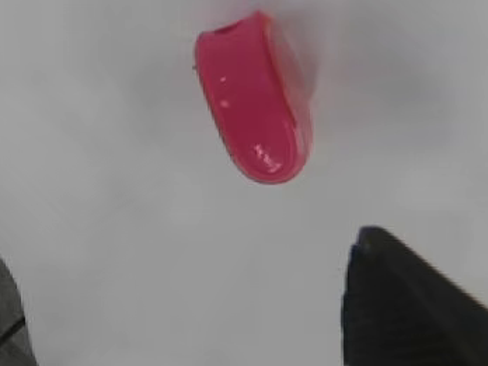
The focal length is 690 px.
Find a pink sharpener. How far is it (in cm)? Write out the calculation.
Position in the image: (251, 82)
Endpoints: (230, 26), (290, 180)
Size in pixels = √((290 - 230)² + (180 - 26)²) = 165 px
Real size ≈ 4.0 cm
Depth = focal length × real size / size in pixels = 690 × 4.0 / 165 = 16.7 cm
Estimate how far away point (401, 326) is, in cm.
9.4
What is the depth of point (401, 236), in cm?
20.6
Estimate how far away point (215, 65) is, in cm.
16.4
